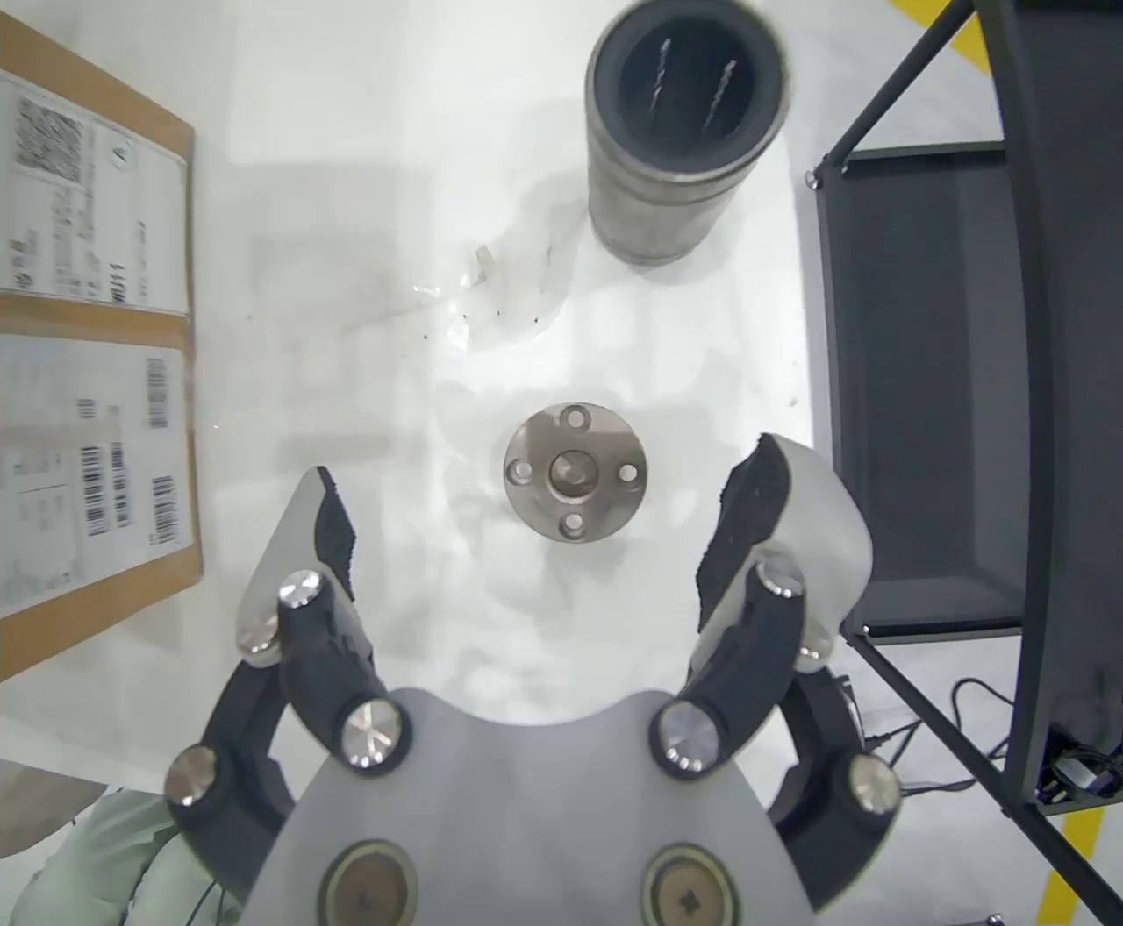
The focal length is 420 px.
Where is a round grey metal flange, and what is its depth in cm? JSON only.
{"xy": [575, 464], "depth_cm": 15.9}
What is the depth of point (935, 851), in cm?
71.8
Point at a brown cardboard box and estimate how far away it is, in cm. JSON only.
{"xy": [99, 512], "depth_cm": 16.7}
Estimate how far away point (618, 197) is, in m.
0.120
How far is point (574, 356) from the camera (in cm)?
17.7
